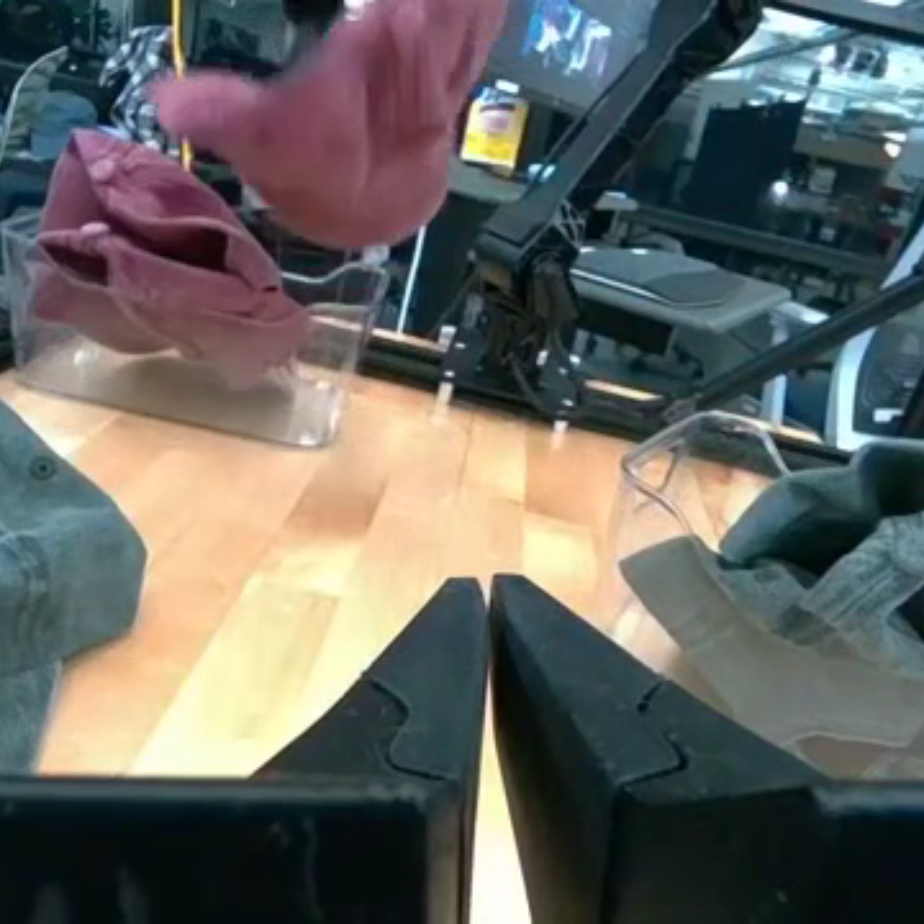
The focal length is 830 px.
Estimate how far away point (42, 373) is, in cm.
59.5
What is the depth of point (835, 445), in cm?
83.1
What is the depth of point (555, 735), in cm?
7.4
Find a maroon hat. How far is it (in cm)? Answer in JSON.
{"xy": [157, 273], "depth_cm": 51.5}
